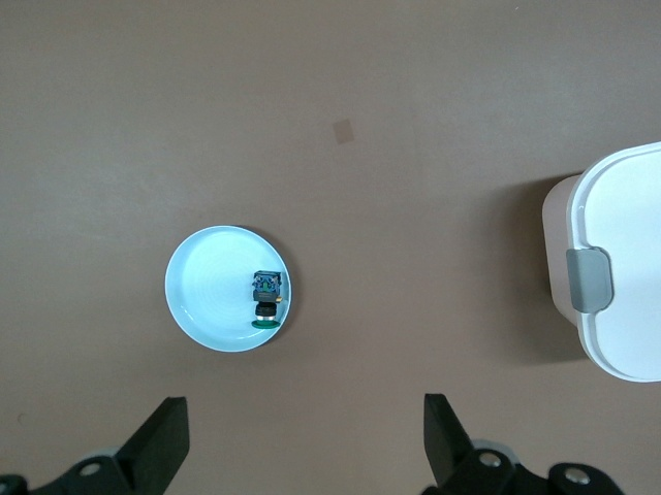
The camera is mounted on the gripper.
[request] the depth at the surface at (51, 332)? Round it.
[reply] 25 in
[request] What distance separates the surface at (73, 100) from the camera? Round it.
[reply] 23 in
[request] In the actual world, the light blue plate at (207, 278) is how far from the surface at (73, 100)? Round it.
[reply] 13 in
